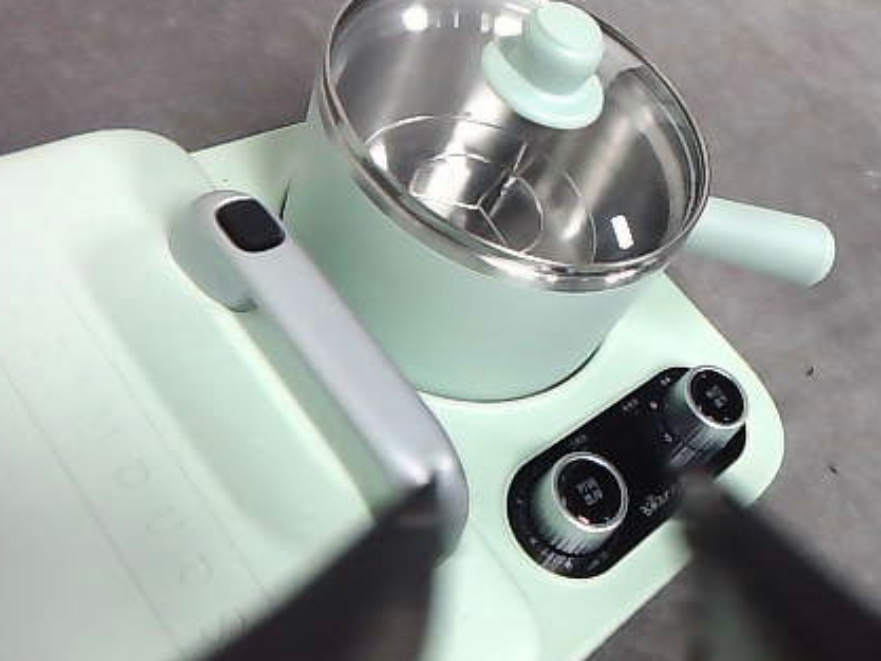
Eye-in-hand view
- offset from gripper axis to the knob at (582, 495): 0.4 centimetres to the right, 13.3 centimetres down.
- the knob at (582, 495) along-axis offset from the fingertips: 19.8 centimetres.
